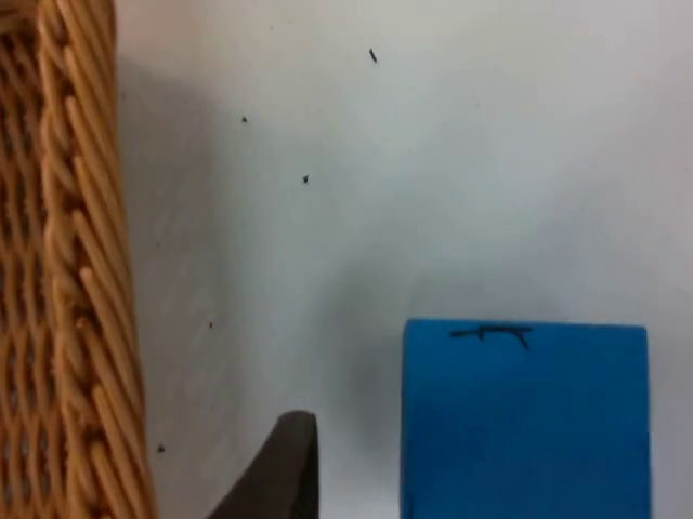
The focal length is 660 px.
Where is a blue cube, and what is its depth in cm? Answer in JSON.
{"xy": [524, 422], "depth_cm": 13.7}
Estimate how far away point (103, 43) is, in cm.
14.6
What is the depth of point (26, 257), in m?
0.193
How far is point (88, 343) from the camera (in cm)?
13.2
